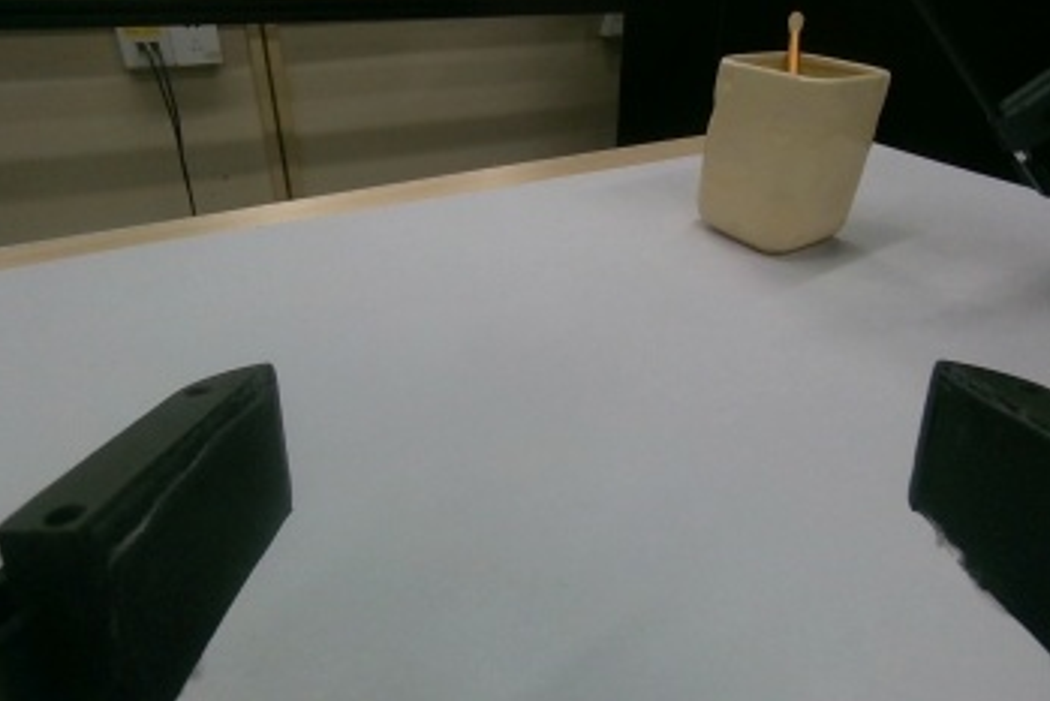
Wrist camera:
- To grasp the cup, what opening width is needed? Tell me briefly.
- Around 9.7 centimetres, I'd say.
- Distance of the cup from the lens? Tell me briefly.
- Depth: 37.6 centimetres.
